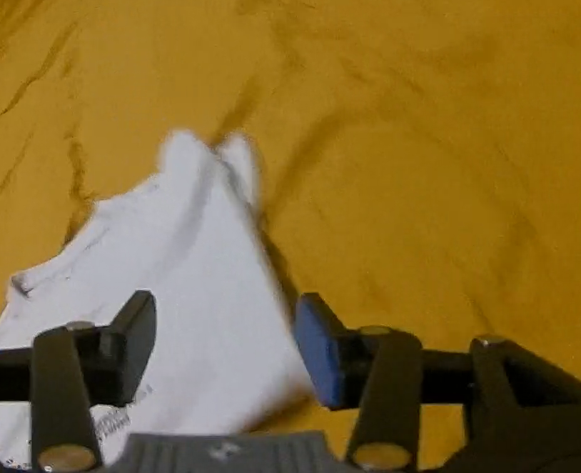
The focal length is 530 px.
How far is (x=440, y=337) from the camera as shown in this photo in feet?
0.936

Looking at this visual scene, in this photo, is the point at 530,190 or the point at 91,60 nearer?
the point at 530,190

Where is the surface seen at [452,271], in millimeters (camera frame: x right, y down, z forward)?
(93, 21, 298)

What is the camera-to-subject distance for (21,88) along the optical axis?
3.286ft

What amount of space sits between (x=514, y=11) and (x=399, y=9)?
110 millimetres

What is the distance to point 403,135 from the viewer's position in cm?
36.2

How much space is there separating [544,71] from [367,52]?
156 mm

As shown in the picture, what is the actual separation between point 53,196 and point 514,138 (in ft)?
1.929

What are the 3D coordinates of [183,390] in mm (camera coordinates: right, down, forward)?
(-76, 114, 378)

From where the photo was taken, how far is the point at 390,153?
0.361m

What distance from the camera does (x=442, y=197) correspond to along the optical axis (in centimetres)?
32.3

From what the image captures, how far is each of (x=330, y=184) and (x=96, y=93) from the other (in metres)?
0.509

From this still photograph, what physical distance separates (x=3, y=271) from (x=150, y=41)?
391mm

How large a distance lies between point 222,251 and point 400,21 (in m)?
0.238

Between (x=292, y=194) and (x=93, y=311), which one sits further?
(x=93, y=311)

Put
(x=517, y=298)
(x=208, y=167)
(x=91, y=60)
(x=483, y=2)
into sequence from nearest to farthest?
1. (x=517, y=298)
2. (x=483, y=2)
3. (x=208, y=167)
4. (x=91, y=60)

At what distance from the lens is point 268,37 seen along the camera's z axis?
0.525m

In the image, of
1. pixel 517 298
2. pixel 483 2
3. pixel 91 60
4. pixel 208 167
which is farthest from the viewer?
pixel 91 60

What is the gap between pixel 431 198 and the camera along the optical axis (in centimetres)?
32.7

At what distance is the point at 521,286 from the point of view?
272 millimetres

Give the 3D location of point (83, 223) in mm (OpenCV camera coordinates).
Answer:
(-242, -12, 600)

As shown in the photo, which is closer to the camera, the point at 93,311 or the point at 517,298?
the point at 517,298

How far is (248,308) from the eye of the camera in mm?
377
